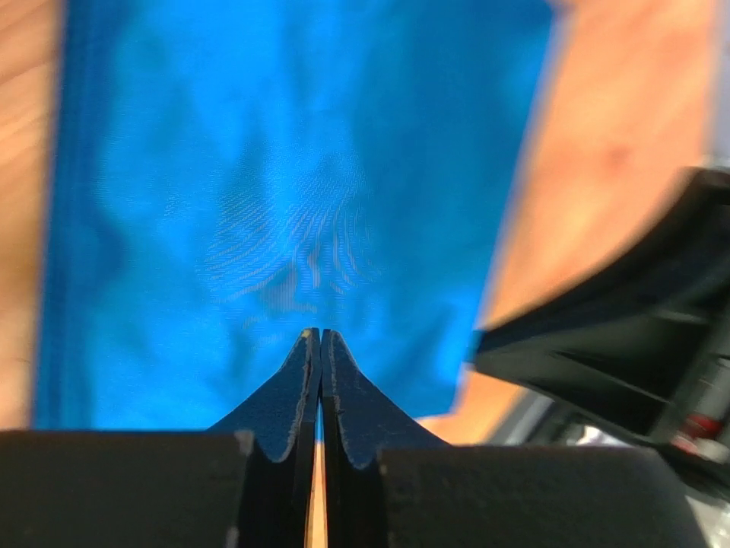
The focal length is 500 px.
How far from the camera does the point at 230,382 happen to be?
0.214m

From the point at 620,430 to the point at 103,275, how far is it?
0.714ft

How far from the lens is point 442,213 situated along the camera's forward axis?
0.913 ft

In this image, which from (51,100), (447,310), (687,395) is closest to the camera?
(51,100)

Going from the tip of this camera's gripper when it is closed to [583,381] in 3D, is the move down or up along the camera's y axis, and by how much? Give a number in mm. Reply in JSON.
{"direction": "down", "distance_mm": 27}

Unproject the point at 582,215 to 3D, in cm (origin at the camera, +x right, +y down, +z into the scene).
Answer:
(16.6, -4.5, 39.4)

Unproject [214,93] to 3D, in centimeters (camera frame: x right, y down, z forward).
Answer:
(-5.4, -6.4, 17.2)

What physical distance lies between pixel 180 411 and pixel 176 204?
88 millimetres

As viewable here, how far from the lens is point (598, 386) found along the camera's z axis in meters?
0.222

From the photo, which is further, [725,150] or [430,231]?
[725,150]

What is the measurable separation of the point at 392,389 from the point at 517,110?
0.179m

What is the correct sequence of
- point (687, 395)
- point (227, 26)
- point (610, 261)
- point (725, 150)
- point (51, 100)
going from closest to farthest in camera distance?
1. point (51, 100)
2. point (227, 26)
3. point (687, 395)
4. point (610, 261)
5. point (725, 150)

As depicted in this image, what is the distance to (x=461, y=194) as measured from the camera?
11.22 inches

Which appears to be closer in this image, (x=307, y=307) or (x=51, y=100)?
(x=51, y=100)

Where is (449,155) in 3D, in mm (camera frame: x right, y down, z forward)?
(44, -63, 268)

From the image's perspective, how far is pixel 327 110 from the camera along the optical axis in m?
0.208

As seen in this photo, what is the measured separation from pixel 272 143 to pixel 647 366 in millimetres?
175

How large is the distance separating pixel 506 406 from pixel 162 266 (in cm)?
31.7

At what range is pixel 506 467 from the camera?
32 millimetres

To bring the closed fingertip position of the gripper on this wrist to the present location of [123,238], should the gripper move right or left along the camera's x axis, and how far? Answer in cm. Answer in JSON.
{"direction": "left", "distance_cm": 7.1}

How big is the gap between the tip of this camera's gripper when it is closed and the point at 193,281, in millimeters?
69

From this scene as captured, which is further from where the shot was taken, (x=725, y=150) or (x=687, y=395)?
(x=725, y=150)

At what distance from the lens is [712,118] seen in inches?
20.53

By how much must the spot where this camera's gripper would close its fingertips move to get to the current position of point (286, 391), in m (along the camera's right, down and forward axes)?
(-0.002, 0.002, -0.055)

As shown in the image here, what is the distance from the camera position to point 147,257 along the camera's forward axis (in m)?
0.173

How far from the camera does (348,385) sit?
0.099 meters

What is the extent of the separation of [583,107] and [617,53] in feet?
0.161
